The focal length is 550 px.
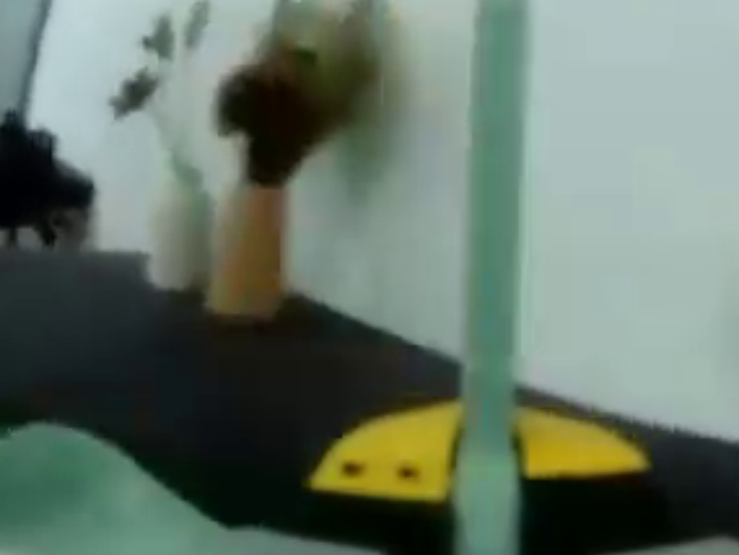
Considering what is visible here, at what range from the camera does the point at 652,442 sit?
37.0cm

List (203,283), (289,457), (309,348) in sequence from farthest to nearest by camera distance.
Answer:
(203,283) → (309,348) → (289,457)

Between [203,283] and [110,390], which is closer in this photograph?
[110,390]

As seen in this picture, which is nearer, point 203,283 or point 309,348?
point 309,348

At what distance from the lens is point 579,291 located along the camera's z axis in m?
0.445

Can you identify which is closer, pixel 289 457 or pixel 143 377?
pixel 289 457

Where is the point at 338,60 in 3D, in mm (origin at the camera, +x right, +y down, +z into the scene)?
(-36, -211, 510)

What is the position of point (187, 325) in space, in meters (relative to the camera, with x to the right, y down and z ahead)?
(-0.175, 0.052, 0.505)

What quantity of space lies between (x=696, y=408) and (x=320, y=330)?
0.364m

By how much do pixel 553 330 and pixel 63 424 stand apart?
39.5cm

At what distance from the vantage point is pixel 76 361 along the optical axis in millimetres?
378

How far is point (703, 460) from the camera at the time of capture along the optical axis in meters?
0.332

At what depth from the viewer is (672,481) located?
309mm

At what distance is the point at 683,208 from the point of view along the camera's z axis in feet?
1.230

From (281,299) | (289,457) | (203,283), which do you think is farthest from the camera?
(203,283)

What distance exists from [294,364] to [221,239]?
15.7cm

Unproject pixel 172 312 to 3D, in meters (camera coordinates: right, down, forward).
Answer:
(-0.200, 0.043, 0.529)

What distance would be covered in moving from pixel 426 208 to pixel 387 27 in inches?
8.48

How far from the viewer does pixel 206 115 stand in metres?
0.848

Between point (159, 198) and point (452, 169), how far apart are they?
337mm

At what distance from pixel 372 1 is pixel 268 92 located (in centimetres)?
13.9

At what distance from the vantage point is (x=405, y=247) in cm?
57.2

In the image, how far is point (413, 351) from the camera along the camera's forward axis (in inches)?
21.34
